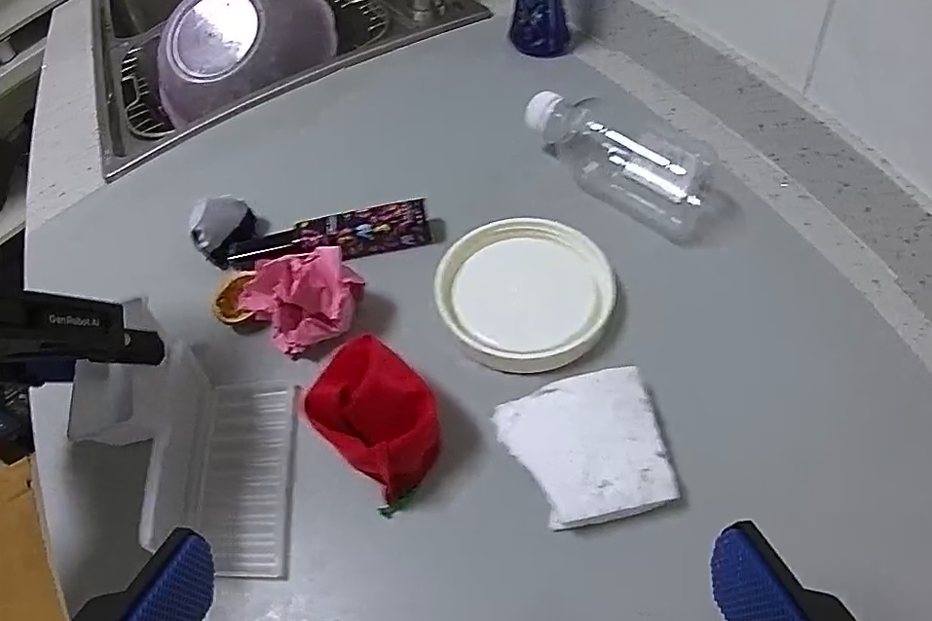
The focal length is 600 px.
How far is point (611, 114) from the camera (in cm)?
41.7
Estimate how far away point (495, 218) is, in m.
0.368
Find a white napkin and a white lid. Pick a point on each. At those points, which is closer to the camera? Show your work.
White napkin: at (585, 434), depth: about 26.5 cm
White lid: at (526, 290), depth: about 32.4 cm
Depths: 26.5 < 32.4
Closer: white napkin
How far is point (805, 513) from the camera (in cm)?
25.4
